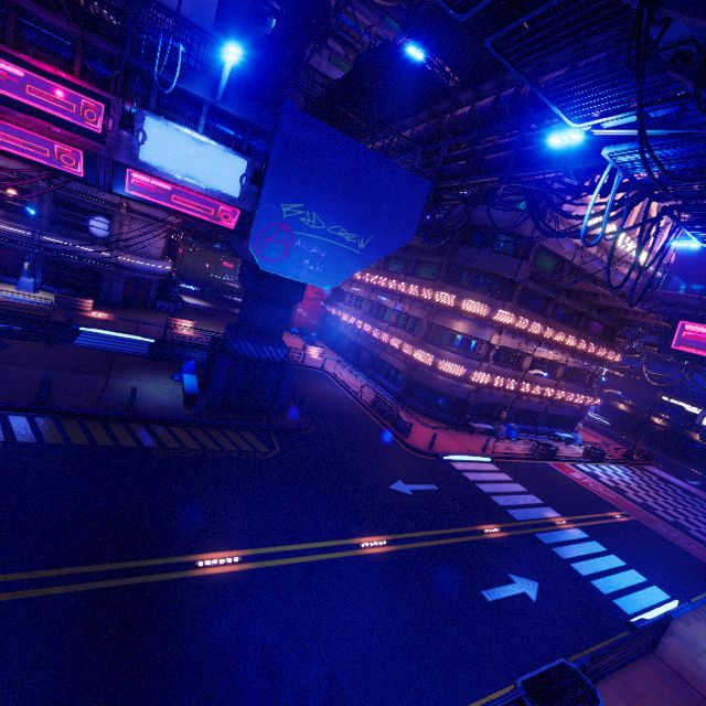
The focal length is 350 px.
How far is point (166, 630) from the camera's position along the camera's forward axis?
754cm

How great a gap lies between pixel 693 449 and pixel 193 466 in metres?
60.5

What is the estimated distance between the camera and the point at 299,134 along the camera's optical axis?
44.1 ft

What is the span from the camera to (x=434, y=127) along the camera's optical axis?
1975 cm

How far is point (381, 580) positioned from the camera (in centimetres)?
1068

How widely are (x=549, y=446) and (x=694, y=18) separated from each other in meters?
29.0

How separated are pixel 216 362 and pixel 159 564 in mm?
9863

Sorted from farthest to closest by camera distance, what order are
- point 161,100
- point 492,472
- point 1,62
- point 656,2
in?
point 492,472, point 161,100, point 1,62, point 656,2

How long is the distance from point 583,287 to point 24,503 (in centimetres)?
3069

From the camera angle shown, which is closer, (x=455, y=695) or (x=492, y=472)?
(x=455, y=695)

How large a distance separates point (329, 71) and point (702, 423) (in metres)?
51.3

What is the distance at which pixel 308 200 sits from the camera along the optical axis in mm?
14336

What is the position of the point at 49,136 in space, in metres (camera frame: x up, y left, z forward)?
(6.59, 9.23, 10.73)

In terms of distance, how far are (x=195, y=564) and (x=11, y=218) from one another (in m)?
30.9

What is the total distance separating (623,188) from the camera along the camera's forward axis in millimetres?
11602

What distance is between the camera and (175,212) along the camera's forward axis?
13.6 meters

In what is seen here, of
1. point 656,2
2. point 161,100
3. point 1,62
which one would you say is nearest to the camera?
point 656,2

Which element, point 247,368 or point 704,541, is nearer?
point 247,368

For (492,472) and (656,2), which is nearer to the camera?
(656,2)

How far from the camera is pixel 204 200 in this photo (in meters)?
13.2

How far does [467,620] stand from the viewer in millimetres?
10258

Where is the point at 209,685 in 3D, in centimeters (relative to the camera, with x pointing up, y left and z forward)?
(-645, 279, 685)

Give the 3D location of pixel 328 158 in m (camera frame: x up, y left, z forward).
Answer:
(7.82, 1.00, 14.17)
